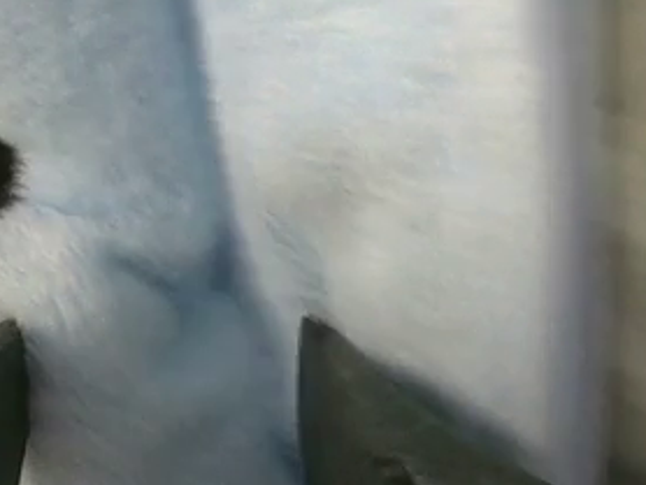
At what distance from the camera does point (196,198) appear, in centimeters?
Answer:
about 15.1 cm
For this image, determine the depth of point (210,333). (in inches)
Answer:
about 6.1 in
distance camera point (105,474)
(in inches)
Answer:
about 5.7 in
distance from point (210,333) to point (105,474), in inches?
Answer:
about 1.1 in
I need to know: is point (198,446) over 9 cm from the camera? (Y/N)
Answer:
Y
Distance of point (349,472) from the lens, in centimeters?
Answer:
about 10.5 cm
